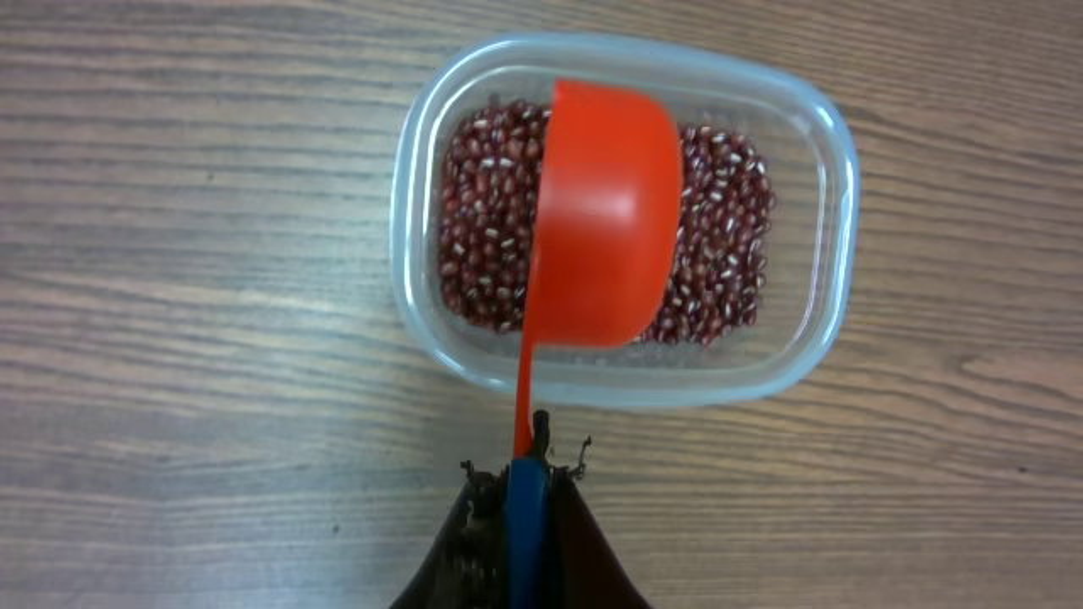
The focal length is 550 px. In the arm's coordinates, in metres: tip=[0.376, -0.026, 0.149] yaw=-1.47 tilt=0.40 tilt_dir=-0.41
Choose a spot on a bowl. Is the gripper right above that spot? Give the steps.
Bowl: at (723, 92)
Where the gripper would land: (485, 388)
Offset right in the image ≈ 0.083 m
Offset up in the image ≈ 0.100 m
Image right, in the arm's axes = (cos(yaw), sin(yaw)) = (cos(-1.47), sin(-1.47)) = (0.101, -0.995)
Image up, in the arm's axes = (-sin(yaw), cos(yaw)) = (0.995, 0.101)
Move = offset right · image right + offset up · image up = 0.083 · (0.101, -0.995) + 0.100 · (0.995, 0.101) = (0.108, -0.072) m
Goal = tip + move = (0.376, -0.026) + (0.108, -0.072) = (0.484, -0.098) m
Length of the move = √(0.108² + (-0.072)²) = 0.130 m
Lined up (within 0.02 m)? 0.130 ≥ 0.02, so no
